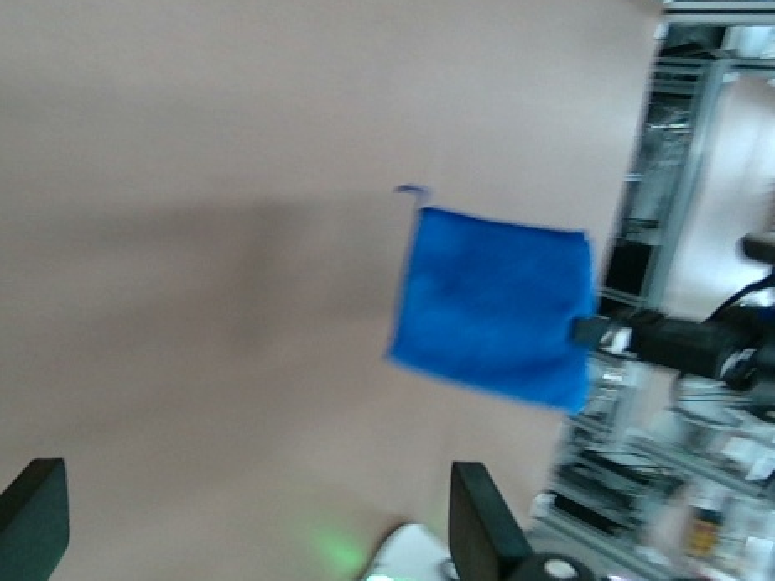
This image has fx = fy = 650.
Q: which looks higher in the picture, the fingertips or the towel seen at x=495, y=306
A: the towel seen at x=495, y=306
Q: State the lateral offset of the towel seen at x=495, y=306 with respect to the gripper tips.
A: right: 6.9 inches
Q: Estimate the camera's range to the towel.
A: 21.7 inches
